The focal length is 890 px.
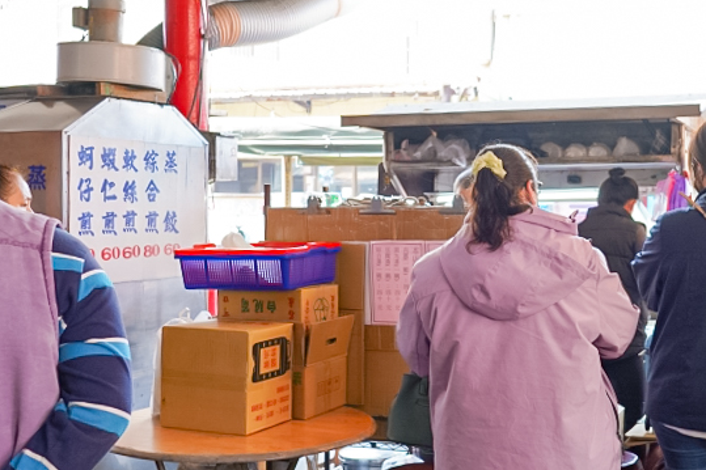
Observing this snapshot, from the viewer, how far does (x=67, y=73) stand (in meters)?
4.31

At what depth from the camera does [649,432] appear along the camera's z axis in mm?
3674

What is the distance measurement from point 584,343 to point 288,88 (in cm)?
901

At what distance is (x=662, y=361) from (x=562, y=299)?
1.83 ft

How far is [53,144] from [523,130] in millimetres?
2325

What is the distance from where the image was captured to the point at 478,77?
382 inches

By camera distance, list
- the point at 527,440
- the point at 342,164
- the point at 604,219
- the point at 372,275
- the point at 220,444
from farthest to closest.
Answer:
the point at 342,164 → the point at 604,219 → the point at 372,275 → the point at 220,444 → the point at 527,440

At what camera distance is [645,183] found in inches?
179

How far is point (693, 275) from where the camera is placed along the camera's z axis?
251 cm

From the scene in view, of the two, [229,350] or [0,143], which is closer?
[229,350]

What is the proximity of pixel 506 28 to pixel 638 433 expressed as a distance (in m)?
7.38

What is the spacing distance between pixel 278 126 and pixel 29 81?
395 cm

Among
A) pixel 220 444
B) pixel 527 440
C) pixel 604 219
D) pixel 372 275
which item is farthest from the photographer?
pixel 604 219

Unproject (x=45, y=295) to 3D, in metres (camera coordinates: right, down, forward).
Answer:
(-0.49, 0.10, 1.52)

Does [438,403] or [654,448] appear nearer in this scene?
[438,403]

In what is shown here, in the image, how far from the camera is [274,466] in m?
3.75

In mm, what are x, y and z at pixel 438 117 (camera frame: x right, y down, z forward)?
(440, -606, 4568)

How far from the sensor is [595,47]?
10.8 meters

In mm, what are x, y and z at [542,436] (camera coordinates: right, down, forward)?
(491, 523, 2262)

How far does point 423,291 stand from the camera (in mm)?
2433

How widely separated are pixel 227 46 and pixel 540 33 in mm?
5464

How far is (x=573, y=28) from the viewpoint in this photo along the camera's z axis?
10810mm

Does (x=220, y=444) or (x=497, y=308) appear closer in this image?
(x=497, y=308)
